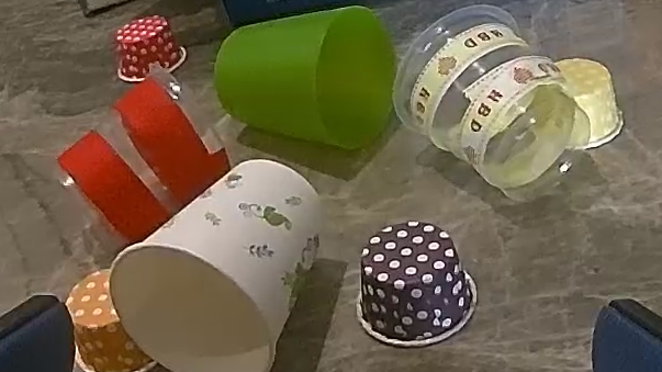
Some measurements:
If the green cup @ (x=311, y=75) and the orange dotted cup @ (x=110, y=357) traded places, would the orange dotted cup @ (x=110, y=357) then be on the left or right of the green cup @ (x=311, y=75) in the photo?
right
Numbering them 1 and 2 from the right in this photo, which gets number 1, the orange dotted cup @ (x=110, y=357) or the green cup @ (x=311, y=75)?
the green cup
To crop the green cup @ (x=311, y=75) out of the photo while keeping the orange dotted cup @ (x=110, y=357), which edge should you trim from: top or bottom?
top
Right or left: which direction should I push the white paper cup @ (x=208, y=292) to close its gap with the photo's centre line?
right
